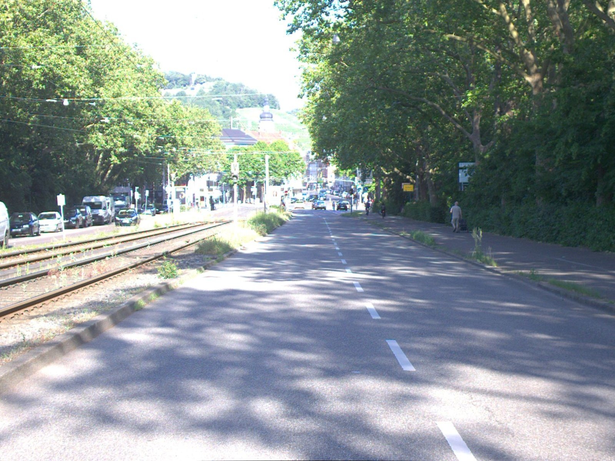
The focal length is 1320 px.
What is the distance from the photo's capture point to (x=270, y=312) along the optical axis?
19.7 m

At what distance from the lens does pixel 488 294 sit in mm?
24937

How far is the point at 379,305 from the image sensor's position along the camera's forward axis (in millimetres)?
21481

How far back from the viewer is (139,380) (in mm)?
11856

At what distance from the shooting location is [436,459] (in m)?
8.19

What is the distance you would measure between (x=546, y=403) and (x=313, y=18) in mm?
47628

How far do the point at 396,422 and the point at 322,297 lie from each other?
1334 cm

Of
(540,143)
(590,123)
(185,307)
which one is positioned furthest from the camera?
(540,143)

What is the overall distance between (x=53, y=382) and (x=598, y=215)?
111ft

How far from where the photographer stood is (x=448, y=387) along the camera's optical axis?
11.6 meters

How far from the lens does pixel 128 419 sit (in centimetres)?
961

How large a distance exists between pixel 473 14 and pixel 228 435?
47154 millimetres

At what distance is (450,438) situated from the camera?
893 cm

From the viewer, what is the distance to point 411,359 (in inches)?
542

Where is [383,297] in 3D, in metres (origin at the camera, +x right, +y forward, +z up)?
(1.34, 23.27, -1.19)

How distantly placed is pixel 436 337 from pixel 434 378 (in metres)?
3.97

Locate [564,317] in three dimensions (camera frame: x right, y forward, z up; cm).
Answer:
(388, 1987, -130)

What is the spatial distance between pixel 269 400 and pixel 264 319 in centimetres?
769

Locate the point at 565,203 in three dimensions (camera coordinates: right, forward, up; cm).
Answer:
(1010, 5154, 106)

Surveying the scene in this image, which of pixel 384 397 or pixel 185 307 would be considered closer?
pixel 384 397

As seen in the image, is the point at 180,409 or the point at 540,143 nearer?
the point at 180,409

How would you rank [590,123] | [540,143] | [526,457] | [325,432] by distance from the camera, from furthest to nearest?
[540,143] → [590,123] → [325,432] → [526,457]

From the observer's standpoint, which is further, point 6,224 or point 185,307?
point 6,224
